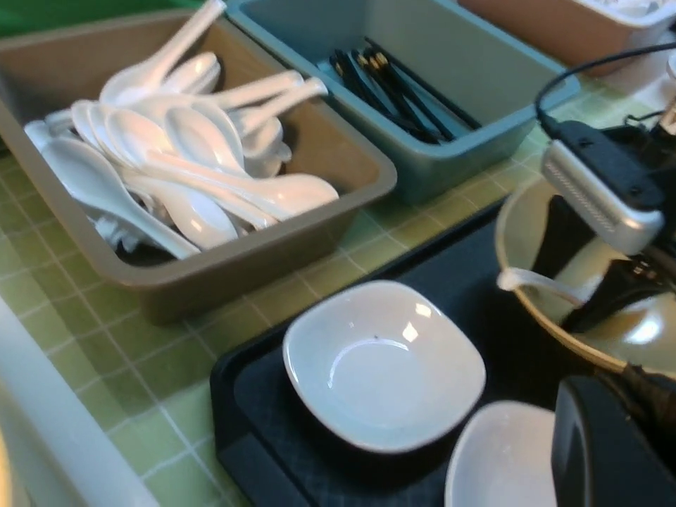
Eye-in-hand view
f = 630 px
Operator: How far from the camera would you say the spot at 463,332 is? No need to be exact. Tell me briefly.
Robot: 48 cm.
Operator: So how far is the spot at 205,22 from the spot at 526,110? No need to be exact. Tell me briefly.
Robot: Approximately 31 cm.
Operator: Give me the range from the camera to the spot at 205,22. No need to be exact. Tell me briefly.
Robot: I'd estimate 61 cm.
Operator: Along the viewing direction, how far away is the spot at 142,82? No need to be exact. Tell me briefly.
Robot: It's about 58 cm away.
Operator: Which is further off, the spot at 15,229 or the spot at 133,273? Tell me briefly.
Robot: The spot at 15,229 is further away.
